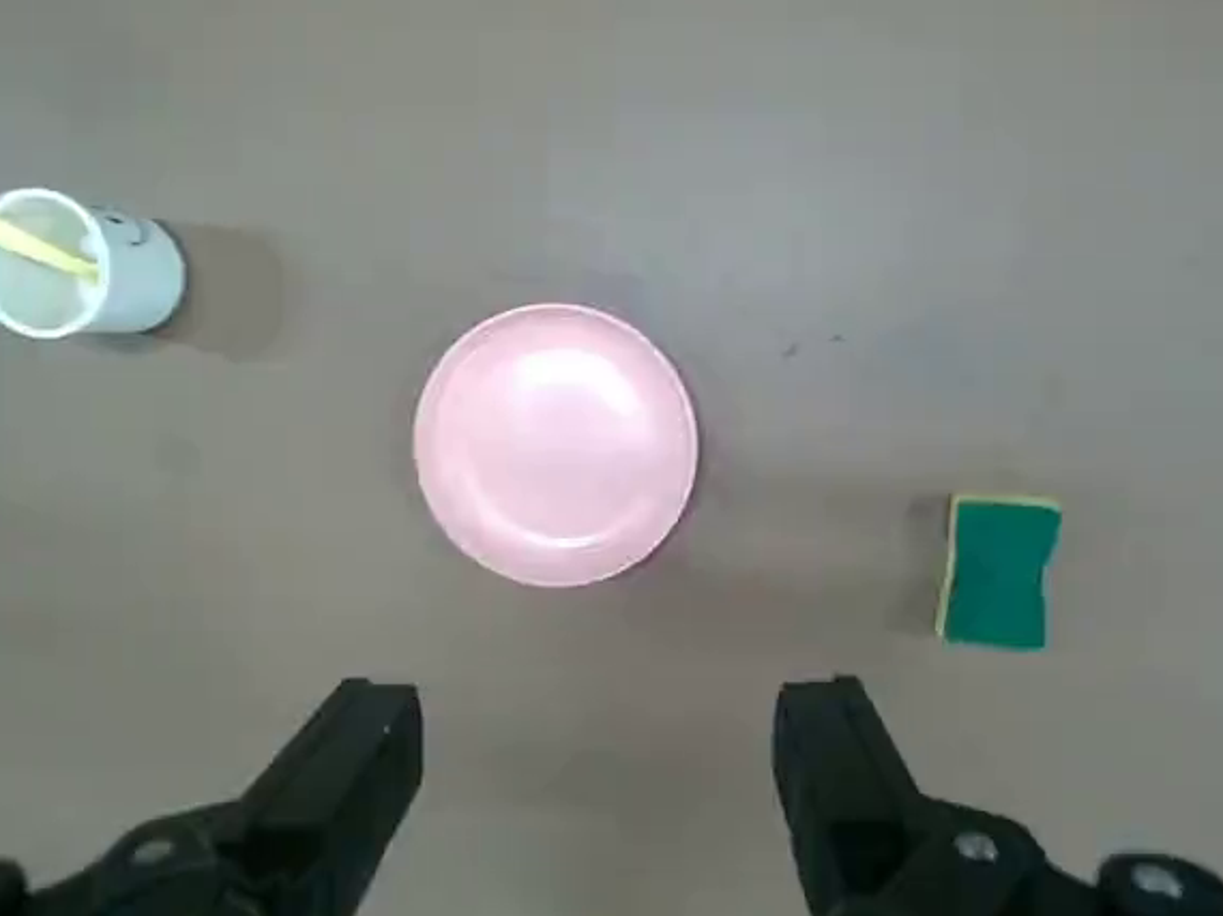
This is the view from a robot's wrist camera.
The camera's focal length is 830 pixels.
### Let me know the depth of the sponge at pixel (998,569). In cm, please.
about 55.5 cm

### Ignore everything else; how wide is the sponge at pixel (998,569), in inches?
about 2.6 in

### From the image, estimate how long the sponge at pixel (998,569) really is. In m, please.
about 0.104 m

